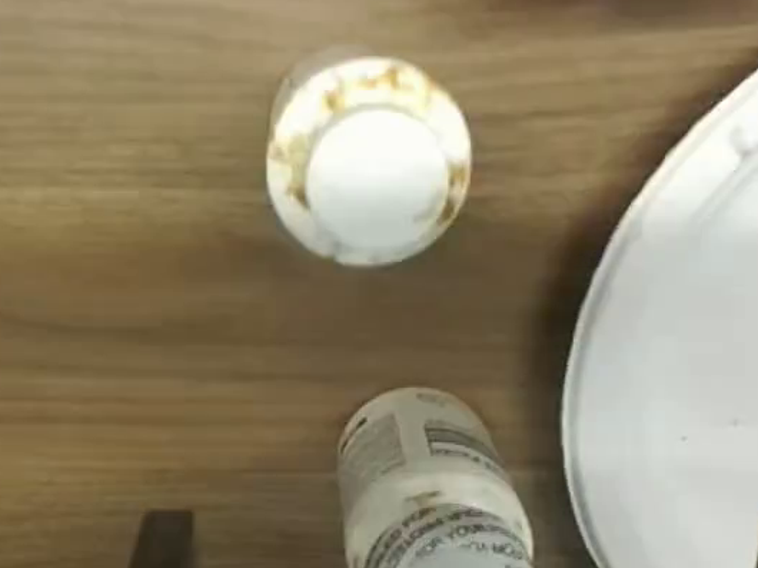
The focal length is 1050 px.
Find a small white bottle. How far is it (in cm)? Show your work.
Location: (438, 525)
Opposite edges: (344, 544), (527, 517)
Size in the image = sqrt((527 - 344)^2 + (544 - 517)^2) = 185 px
True size: about 4.3 cm
Depth = focal length * true size / size in the image = 1050 * 4.3 / 185 = 24.4 cm
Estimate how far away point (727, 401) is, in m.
0.306
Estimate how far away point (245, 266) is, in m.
0.295
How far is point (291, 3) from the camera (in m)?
0.269
